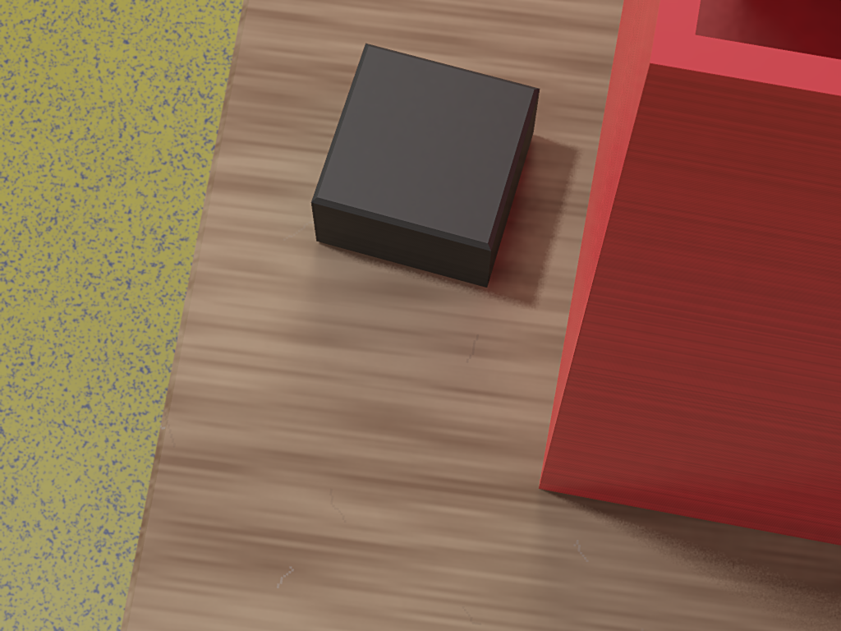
the block @ (425, 164) distance to camera = 0.44m.
the spot at (162, 113) distance to camera = 1.51m.
the spot at (706, 459) distance to camera = 0.39m.
